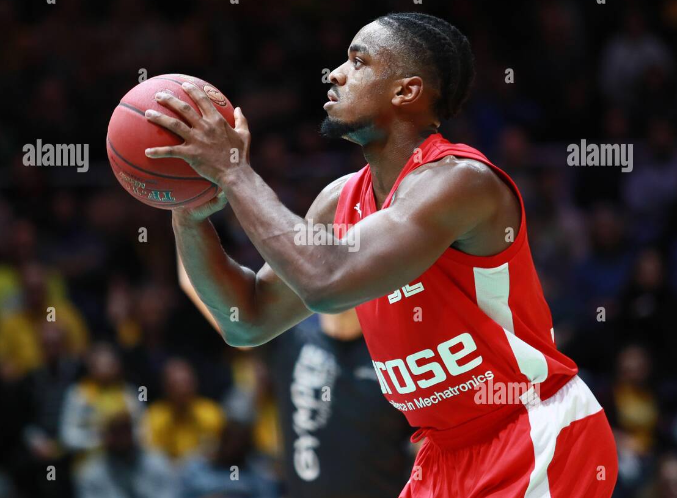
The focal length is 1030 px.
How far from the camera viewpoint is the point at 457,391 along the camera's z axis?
3.38m

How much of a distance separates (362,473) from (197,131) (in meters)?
2.41

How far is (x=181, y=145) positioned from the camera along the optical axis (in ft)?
10.7

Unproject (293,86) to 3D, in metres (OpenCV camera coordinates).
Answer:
(-0.41, -1.48, 9.42)

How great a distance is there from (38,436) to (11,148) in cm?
301

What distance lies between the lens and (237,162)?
10.7 ft

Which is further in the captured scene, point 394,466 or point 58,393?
point 58,393

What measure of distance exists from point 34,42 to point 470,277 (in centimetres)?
730

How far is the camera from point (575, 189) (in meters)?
8.53

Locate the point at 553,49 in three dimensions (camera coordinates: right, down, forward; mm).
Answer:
(1968, -1825, 9511)

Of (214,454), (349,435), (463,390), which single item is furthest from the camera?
(214,454)

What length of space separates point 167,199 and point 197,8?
22.7ft

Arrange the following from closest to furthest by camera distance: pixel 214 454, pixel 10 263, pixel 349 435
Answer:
pixel 349 435 → pixel 214 454 → pixel 10 263

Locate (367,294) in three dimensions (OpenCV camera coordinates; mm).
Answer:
(87, 137, 3078)

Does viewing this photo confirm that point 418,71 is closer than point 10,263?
Yes

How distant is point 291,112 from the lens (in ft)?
30.3

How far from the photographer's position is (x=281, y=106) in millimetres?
9241

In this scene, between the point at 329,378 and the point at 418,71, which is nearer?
the point at 418,71

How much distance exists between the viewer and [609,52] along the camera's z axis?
9.43m

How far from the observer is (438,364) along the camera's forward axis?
3378mm

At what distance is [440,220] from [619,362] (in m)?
4.59

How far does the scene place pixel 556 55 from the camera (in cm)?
950

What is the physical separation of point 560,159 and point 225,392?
3400mm
